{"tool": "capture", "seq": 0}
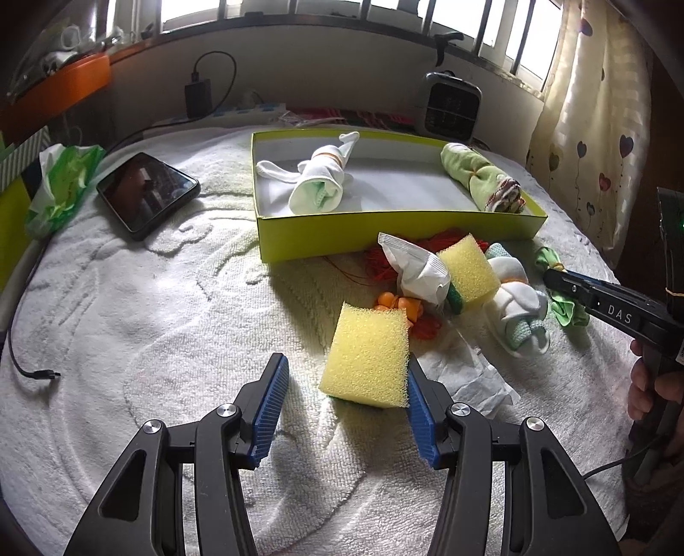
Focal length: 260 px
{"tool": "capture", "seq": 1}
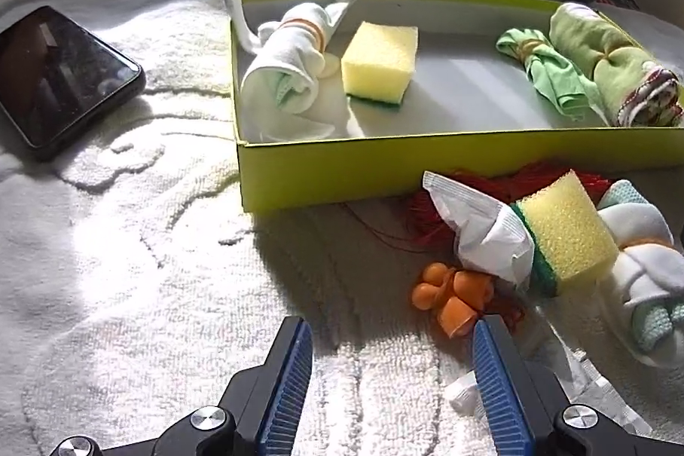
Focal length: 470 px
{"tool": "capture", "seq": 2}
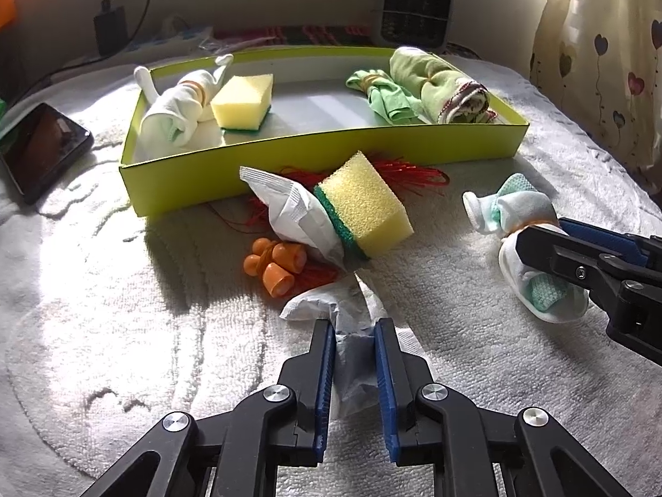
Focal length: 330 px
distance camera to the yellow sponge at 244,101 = 181 millimetres
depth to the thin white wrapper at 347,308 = 116 millimetres
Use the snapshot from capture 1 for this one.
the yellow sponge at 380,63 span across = 35 millimetres
